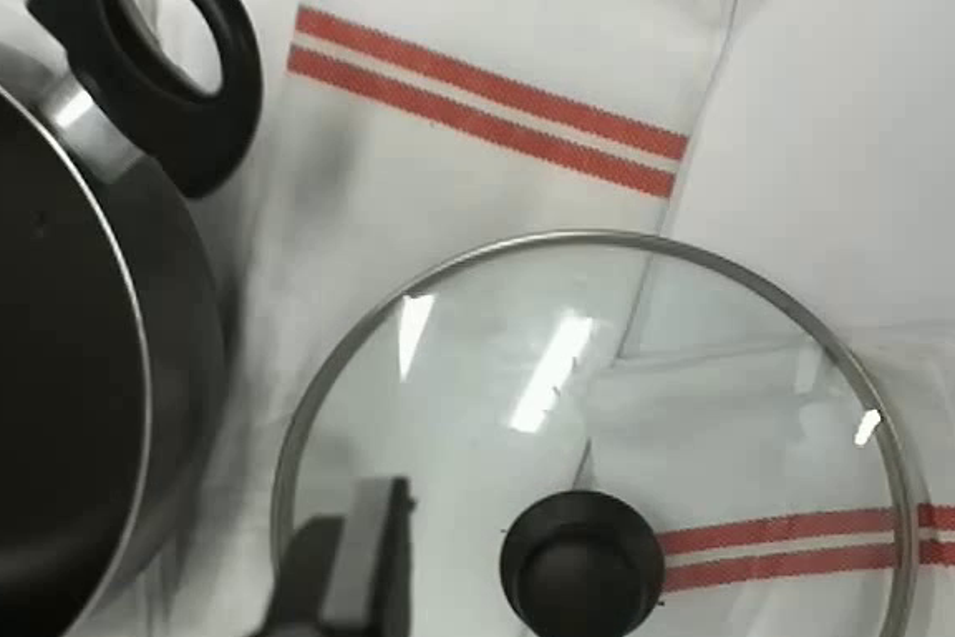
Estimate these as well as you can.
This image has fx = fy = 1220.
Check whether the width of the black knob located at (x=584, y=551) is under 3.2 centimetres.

No

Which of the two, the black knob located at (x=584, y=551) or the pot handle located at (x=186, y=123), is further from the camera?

The black knob

